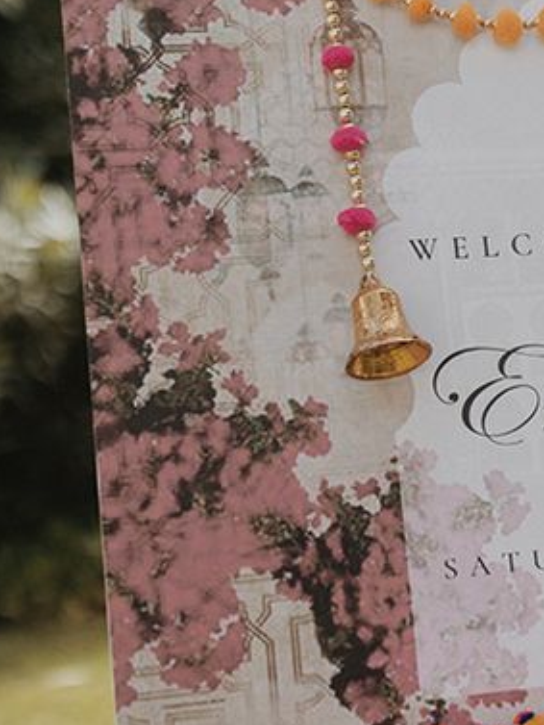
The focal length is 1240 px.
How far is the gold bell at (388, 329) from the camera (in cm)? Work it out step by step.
Edge pixels: (374, 277), (374, 381)
Physical span ~ 8.6 cm
Span in pixels = 381 - 277 = 104 px
Distance = focal length * physical span / span in pixels = 1240 * 8.6 / 104 = 102.5 cm
